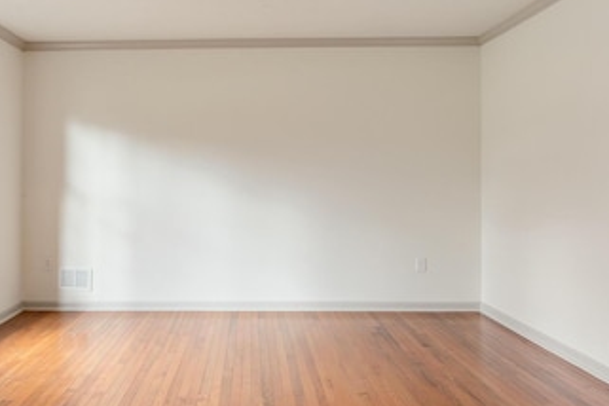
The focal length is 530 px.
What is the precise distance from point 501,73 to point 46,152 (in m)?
4.44

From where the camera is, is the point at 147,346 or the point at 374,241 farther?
the point at 374,241

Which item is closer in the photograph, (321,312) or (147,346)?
(147,346)

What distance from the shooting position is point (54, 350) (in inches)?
154

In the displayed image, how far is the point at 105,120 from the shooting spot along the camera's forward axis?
16.8 feet

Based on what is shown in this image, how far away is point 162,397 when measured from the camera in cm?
314

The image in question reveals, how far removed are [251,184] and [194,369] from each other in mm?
2142

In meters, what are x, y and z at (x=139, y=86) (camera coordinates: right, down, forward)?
(-1.68, -1.18, 5.15)

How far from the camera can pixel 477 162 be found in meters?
5.60

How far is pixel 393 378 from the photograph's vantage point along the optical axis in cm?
366

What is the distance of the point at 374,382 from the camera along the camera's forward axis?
357cm

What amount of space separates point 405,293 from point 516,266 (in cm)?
108

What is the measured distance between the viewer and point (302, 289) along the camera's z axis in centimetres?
539

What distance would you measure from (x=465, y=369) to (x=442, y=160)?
2.29 meters

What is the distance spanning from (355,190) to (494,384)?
2.31m

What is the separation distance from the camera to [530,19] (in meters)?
4.67

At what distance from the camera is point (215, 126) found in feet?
17.2

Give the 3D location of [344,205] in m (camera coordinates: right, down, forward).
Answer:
(0.36, 0.02, 5.42)

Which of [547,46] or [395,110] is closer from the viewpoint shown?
[547,46]

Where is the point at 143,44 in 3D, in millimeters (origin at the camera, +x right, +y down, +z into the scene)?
(-1635, -1592, 5118)

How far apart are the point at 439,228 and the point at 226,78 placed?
260 centimetres
